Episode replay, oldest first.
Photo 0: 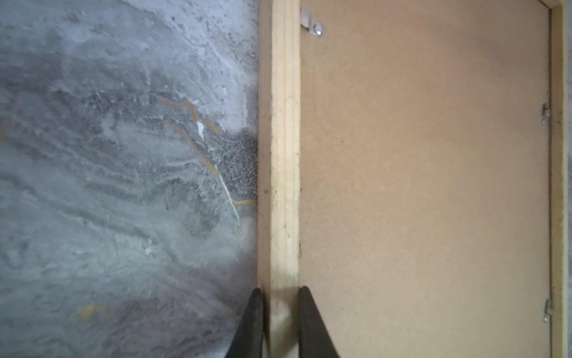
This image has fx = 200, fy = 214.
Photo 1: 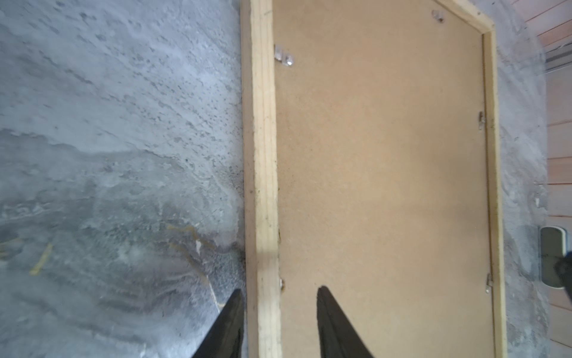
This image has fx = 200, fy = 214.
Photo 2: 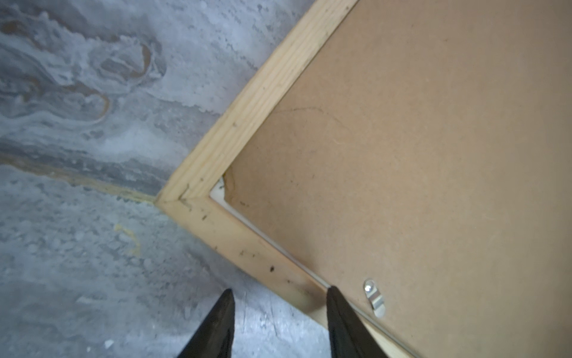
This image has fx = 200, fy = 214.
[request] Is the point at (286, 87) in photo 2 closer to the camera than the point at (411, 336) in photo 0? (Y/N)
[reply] Y
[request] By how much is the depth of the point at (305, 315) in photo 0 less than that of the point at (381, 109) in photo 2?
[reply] 4.6 cm
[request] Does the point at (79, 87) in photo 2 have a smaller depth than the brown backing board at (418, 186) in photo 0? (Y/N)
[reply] Y
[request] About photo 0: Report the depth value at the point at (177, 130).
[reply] ~9.0 cm
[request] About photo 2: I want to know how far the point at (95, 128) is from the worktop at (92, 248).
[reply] ~4.9 cm
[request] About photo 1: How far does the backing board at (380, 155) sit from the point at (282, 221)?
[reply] ~10.4 cm
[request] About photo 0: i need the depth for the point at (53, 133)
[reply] ~7.5 cm
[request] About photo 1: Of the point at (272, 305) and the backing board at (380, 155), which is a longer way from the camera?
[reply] the backing board at (380, 155)
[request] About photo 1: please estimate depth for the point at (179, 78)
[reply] ~11.2 cm
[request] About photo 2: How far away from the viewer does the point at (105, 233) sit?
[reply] ~8.9 cm
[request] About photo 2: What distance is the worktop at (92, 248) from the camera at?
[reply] ~8.8 cm
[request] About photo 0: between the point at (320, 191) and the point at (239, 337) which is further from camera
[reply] the point at (320, 191)
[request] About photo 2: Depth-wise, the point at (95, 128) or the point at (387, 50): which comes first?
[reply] the point at (95, 128)
